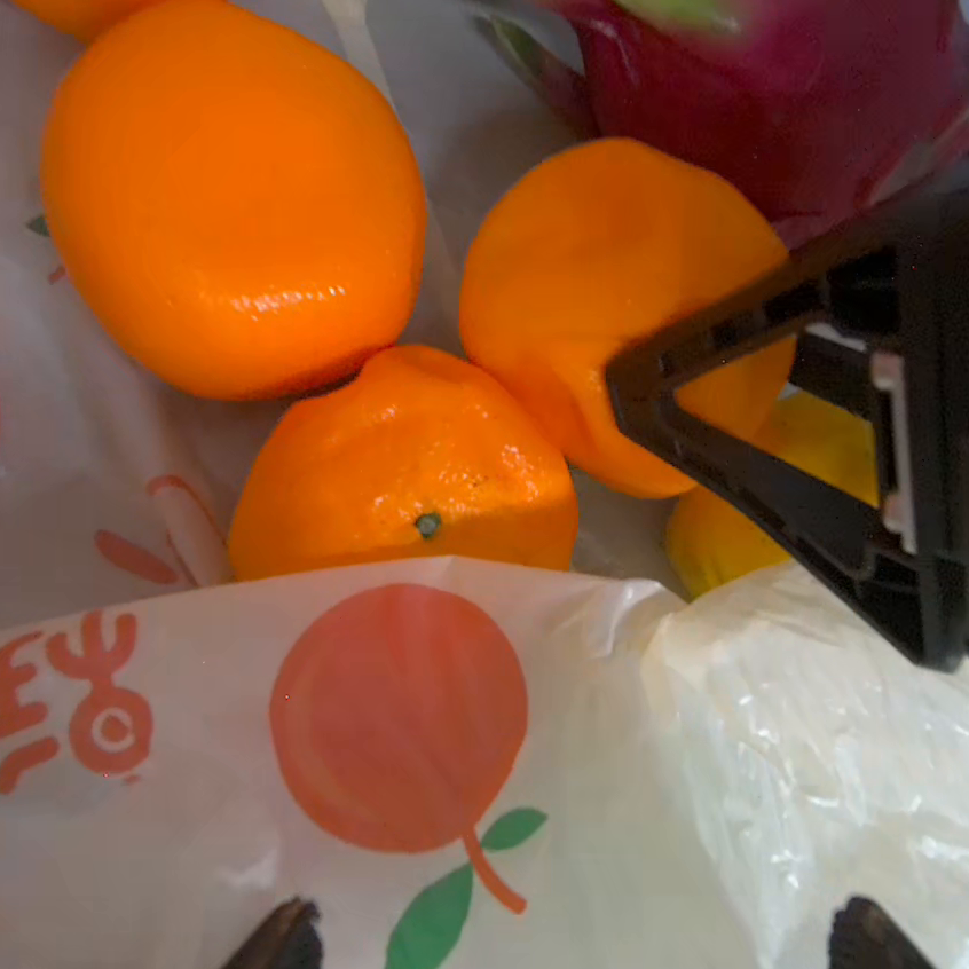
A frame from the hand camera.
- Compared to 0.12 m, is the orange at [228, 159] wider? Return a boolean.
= False
